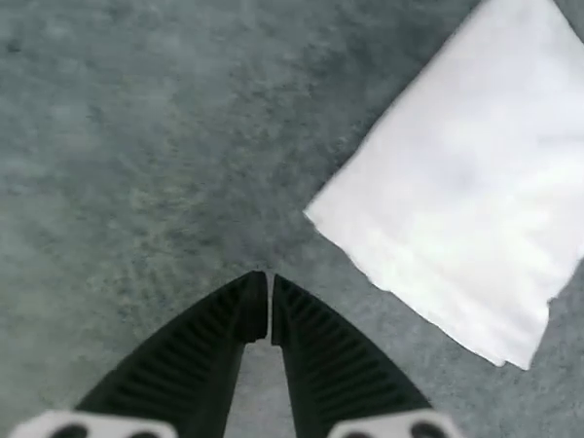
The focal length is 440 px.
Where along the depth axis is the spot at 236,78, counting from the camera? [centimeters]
The distance from the camera to the spot at 236,78 is 23.4cm.

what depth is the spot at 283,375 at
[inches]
From the lens, the spot at 283,375 is about 10.9in away.

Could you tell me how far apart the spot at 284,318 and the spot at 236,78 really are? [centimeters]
The distance from the spot at 284,318 to the spot at 236,78 is 15.7cm.

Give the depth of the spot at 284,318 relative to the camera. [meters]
The range from the camera to the spot at 284,318 is 0.117m.

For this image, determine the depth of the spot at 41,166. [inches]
Measured from the camera, the spot at 41,166 is 9.2in away.

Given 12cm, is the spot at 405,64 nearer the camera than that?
no

